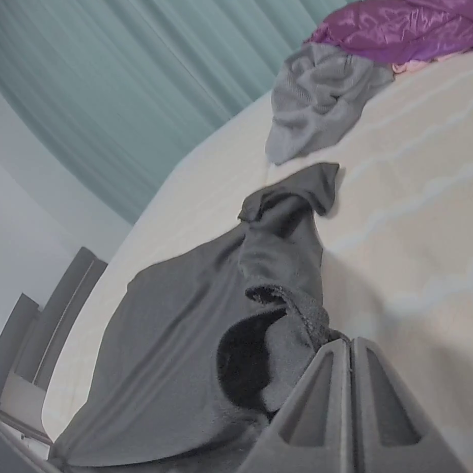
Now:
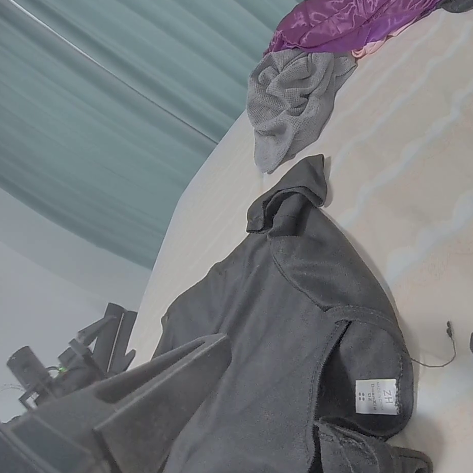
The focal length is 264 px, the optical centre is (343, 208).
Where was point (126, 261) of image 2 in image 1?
[110, 210]
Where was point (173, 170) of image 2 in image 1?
[180, 132]
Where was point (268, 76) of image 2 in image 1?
[302, 66]
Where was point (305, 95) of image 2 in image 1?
[335, 96]
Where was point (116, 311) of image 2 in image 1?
[87, 257]
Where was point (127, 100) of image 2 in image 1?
[153, 51]
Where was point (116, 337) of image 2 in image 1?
[80, 284]
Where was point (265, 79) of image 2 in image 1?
[298, 68]
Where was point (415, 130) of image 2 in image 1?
[445, 166]
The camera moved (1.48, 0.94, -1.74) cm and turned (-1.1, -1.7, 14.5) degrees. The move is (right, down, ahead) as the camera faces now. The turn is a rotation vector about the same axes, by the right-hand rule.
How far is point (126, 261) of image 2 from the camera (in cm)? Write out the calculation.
Same point in image 1: (110, 210)
Lens distortion: too large to triangulate
Depth by eye ~ 208.5 cm
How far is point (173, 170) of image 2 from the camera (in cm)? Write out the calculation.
Same point in image 1: (180, 132)
Lens distortion: too large to triangulate
Depth by eye ~ 166.8 cm
